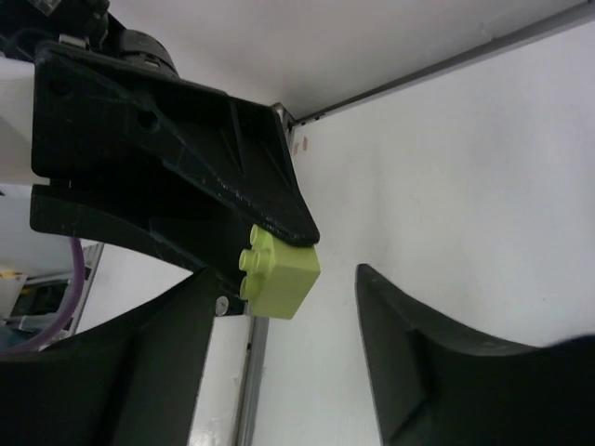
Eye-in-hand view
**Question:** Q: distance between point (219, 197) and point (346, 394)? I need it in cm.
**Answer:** roughly 33.7 centimeters

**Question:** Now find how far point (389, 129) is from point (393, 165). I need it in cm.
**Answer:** roughly 6.7 centimeters

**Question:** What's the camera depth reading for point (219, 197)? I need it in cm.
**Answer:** roughly 14.7 centimeters

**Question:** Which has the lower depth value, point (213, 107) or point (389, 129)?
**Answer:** point (213, 107)

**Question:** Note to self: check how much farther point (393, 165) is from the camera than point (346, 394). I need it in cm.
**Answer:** roughly 10.0 centimeters

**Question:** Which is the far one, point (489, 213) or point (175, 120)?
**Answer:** point (489, 213)

